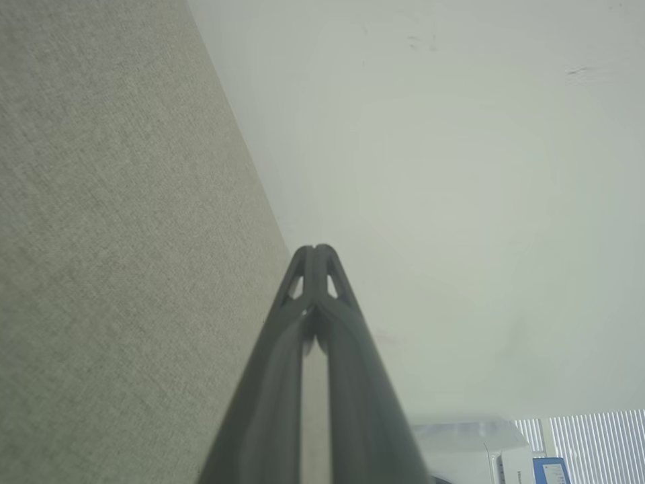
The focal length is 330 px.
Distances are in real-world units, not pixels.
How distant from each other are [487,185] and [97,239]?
63.2 centimetres

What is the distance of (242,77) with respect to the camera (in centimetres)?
53.9

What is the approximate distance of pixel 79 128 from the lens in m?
0.174

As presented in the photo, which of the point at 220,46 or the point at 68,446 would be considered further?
the point at 220,46

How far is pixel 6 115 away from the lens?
139 mm

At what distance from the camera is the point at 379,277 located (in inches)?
30.59

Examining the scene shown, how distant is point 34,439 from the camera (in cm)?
13.7

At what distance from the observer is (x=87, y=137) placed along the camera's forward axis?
178 mm

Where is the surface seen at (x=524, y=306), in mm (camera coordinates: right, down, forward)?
(498, 160, 800)

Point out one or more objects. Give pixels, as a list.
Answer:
- blurred white box [462,436]

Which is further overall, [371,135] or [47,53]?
[371,135]

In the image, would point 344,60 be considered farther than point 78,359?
Yes

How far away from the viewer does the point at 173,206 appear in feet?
0.783

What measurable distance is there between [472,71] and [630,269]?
574mm

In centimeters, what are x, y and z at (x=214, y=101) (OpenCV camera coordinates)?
(-11.0, -14.4, 32.9)

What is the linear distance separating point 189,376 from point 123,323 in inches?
2.70

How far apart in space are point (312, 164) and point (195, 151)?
359mm

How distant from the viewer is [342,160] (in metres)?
0.611
